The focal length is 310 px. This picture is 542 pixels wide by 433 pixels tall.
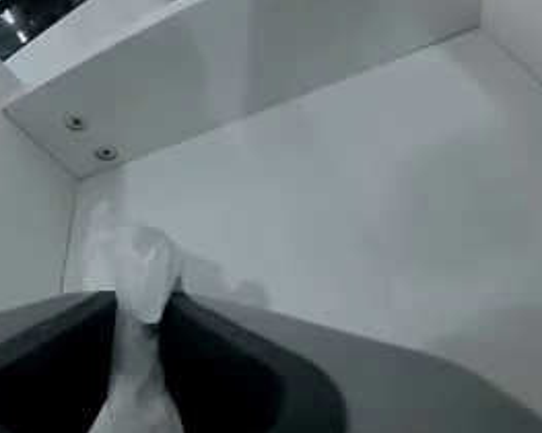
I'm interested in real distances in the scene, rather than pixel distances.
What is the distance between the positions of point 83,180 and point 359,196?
0.160 meters

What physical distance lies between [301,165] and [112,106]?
10.0 centimetres

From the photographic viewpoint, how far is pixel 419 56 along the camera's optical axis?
159 millimetres

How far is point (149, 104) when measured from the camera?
14.2 centimetres

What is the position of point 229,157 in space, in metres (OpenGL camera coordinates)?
(-0.020, 0.030, -0.162)

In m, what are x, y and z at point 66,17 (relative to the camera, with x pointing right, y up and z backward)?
(-0.331, 0.339, -0.378)

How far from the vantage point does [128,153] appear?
167 millimetres

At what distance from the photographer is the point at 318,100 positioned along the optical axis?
0.162 metres

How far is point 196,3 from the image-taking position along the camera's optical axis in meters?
0.108

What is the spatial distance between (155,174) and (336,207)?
97 millimetres

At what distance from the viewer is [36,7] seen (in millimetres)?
335

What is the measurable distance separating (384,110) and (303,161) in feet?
0.155

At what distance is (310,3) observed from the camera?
123 mm

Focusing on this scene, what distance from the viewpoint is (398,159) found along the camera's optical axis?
0.144 meters

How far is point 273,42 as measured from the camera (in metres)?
0.133

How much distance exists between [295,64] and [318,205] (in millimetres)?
68

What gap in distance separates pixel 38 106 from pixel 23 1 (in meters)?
0.444

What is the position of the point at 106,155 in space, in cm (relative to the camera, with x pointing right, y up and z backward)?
(-9.6, 3.4, -16.4)
